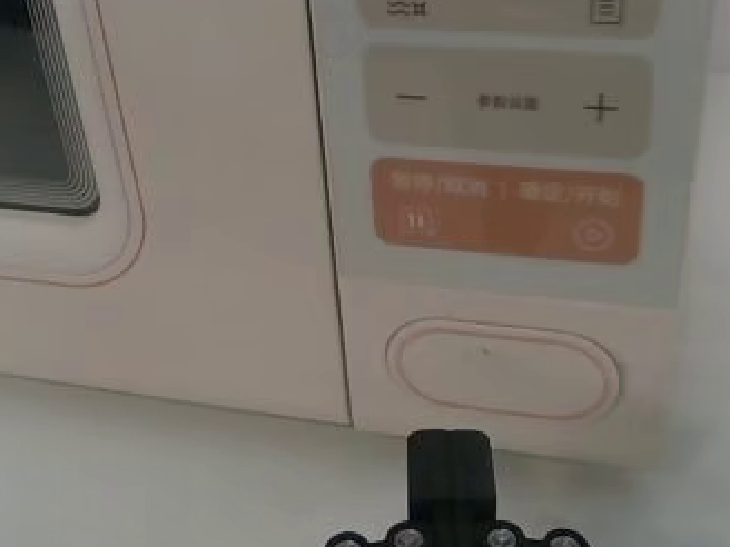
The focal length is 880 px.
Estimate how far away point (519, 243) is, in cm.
19.2
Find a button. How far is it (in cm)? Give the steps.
Position in the image: (472, 368)
Endpoints: (389, 358), (619, 383)
Size in the image = sqrt((619 - 389)^2 + (383 - 358)^2) = 231 px
Actual size ≈ 5.6 cm
Depth = focal length * actual size / size in the image = 880 * 5.6 / 231 = 21.3 cm
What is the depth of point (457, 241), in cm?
19.5
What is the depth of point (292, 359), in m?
0.228
